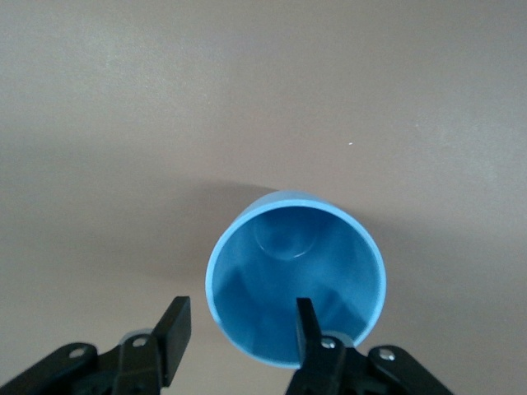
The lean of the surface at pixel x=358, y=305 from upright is 1 deg.
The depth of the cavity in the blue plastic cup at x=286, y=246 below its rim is 11cm.
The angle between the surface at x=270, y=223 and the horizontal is 3 deg.
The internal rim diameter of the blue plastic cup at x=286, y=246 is 7cm.
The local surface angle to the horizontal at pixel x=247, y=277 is 86 deg.
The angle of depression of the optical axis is 80 deg.
